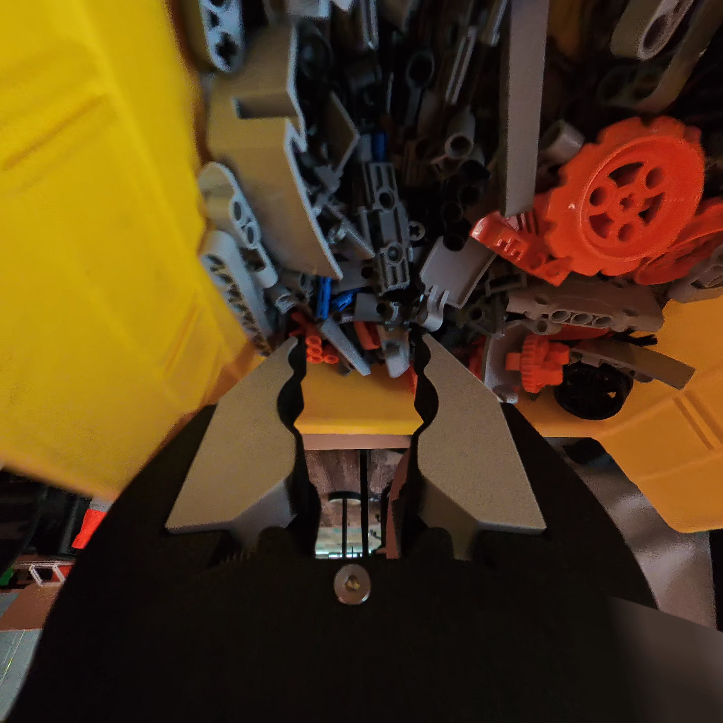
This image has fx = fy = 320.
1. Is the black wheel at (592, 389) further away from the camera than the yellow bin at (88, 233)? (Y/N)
Y.
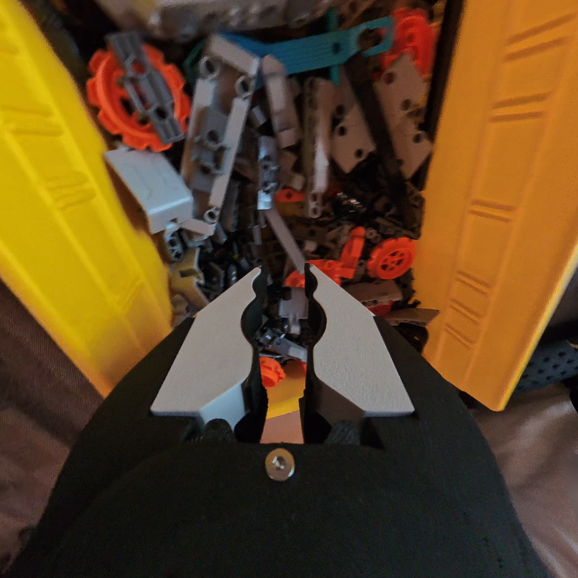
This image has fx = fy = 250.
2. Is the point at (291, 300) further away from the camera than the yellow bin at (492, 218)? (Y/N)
Y.
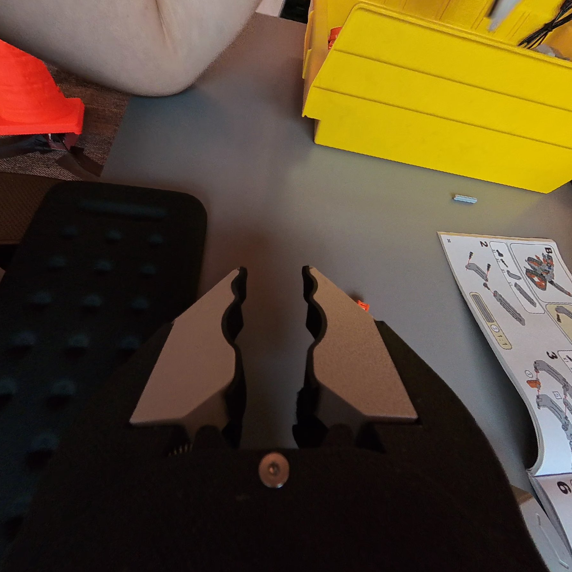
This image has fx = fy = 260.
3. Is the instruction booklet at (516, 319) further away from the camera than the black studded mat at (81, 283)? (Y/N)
Y.
